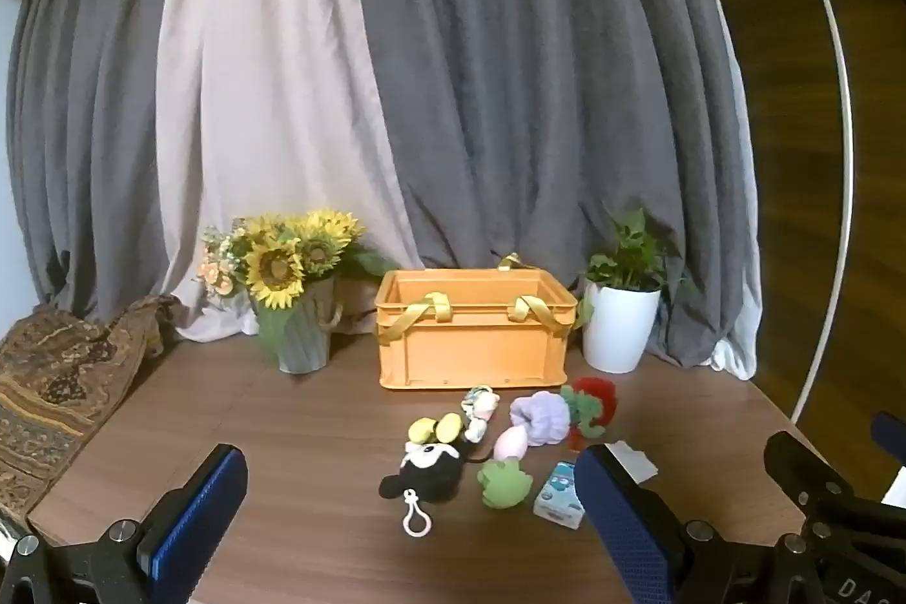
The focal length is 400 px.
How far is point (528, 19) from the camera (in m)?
0.51
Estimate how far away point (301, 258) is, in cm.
52.3
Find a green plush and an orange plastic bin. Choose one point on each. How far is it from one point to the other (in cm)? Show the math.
Green plush: pixel (506, 485), depth ~ 37.7 cm
Orange plastic bin: pixel (449, 327), depth ~ 55.8 cm
Gap across the image ~ 16.9 cm
Depth gap = 55.8 - 37.7 = 18.1 cm
Total distance = sqrt(gap across the image**2 + depth gap**2) = sqrt(16.9**2 + 18.1**2) = 24.8 cm
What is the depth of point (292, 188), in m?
0.68
